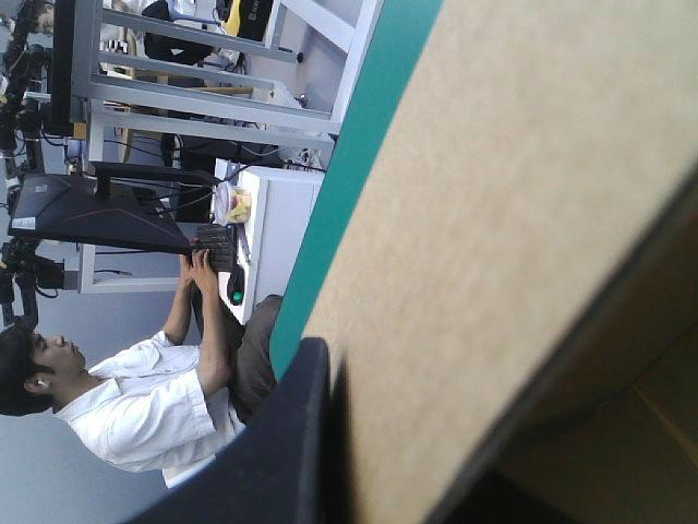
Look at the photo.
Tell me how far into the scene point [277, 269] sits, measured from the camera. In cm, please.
approx. 178.2 centimetres
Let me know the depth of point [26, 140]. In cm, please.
approx. 251.8 centimetres
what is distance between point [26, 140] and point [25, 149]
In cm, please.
approx. 4.4 centimetres
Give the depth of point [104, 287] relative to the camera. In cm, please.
approx. 308.6 centimetres
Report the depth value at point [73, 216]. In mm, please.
approx. 1625 millimetres
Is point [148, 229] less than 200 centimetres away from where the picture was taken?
yes
